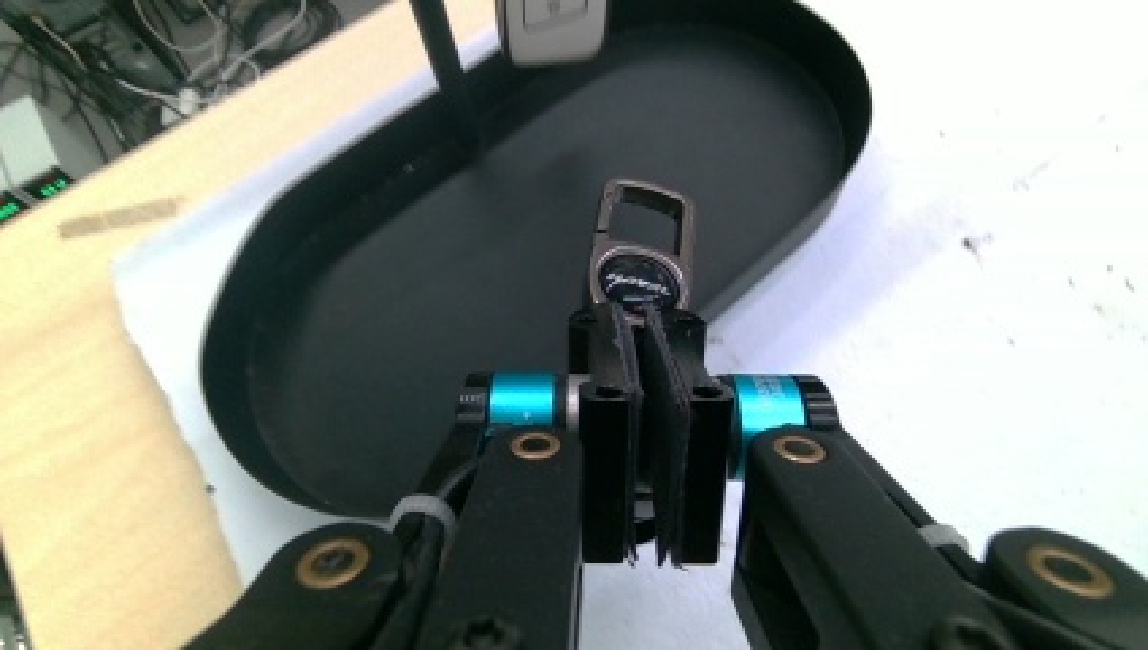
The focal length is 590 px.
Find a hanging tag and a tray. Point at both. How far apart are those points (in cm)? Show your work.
Hanging tag: at (542, 31), depth ≈ 19.6 cm
Tray: at (337, 356), depth ≈ 24.3 cm
Difference across the image ≈ 14.2 cm
Depth difference = 24.3 - 19.6 = 4.7 cm
Distance = √(difference across the image² + depth difference²) = √(14.2² + 4.7²) = 15.0 cm
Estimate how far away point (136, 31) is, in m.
1.142
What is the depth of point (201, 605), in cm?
21.9
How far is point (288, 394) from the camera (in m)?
0.238
